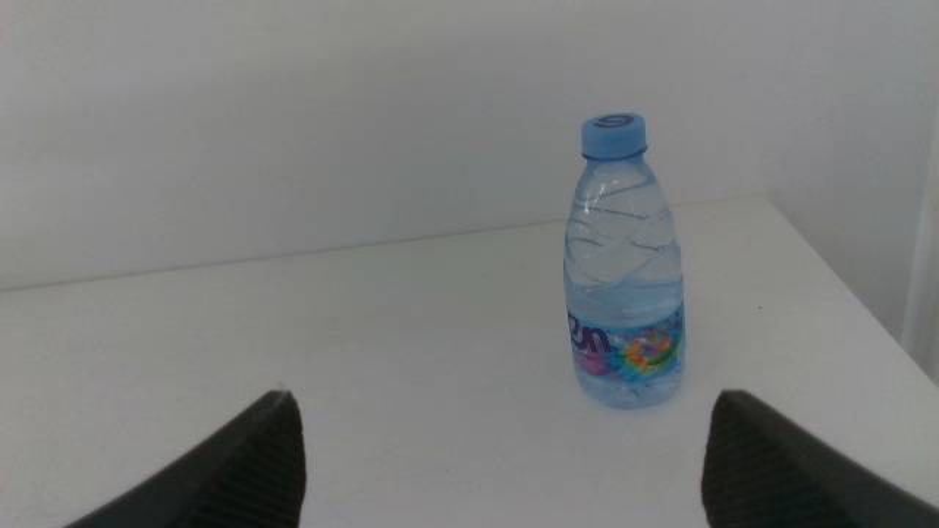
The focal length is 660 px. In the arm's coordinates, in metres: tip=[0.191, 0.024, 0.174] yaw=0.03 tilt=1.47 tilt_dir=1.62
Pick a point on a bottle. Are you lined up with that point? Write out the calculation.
Bottle: at (624, 291)
Going straight down, the gripper lands: below the image
Gap right in the image ~ 0.059 m
Gap up in the image ~ 0.204 m
Image right, in the arm's axes = (cos(yaw), sin(yaw)) = (cos(0.03), sin(0.03)) = (1.000, 0.030)
Image up, in the arm's axes = (-sin(yaw), cos(yaw)) = (-0.030, 1.000)
Move = gap right * image right + gap up * image up = 0.059 * (1.000, 0.030) + 0.204 * (-0.030, 1.000) = (0.053, 0.206) m
Target = tip + move = (0.191, 0.024) + (0.053, 0.206) = (0.244, 0.230) m
Distance to move = sqrt(0.053**2 + 0.206**2) = 0.213 m
Lined up (within 0.02 m)? 0.213 >= 0.02, so no
